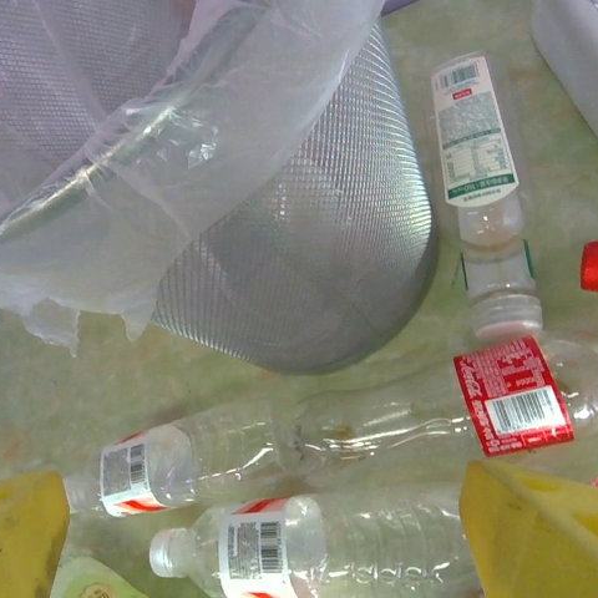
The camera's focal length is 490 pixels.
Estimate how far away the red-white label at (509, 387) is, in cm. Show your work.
Actual size ≈ 5.7 cm
Opposite edges: (495, 347), (531, 448)
Size in the image = √((531 − 495)² + (448 − 347)²) = 107 px
Distance = focal length × actual size / size in the image = 490 × 5.7 / 107 = 26.1 cm
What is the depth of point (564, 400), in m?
0.251
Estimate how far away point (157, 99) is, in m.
0.133
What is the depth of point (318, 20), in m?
0.134
